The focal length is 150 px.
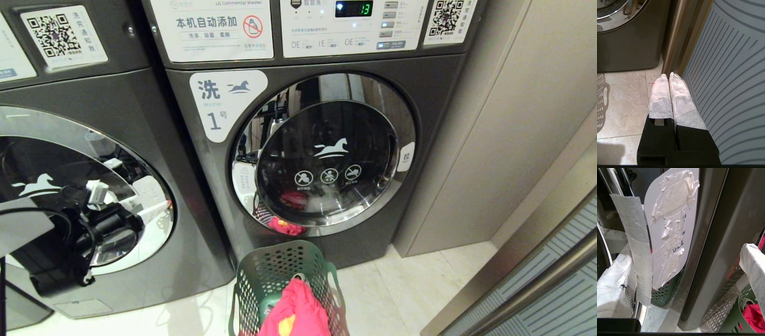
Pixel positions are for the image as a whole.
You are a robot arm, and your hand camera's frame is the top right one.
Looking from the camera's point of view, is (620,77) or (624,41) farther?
(620,77)

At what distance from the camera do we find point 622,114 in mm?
717

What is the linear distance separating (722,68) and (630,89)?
64.1 cm

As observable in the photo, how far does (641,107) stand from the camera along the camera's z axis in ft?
2.522

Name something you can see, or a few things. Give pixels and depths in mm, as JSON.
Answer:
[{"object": "floor", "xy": [622, 98], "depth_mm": 769}]

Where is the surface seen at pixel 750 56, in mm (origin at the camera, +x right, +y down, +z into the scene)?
(95, -38, 227)

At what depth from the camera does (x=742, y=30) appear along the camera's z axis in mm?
233

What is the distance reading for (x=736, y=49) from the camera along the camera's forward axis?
249 mm

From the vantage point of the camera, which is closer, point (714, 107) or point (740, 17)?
point (740, 17)

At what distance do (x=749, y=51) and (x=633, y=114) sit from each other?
63.9 cm

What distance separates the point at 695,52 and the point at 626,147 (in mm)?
524

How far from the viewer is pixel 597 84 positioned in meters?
0.767

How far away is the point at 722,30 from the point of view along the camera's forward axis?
269mm

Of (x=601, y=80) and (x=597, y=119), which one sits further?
(x=601, y=80)

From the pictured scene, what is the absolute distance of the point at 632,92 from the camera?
31.75 inches

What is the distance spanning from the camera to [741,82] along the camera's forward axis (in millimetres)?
250

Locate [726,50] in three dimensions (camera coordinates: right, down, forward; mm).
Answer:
(74, -55, 267)
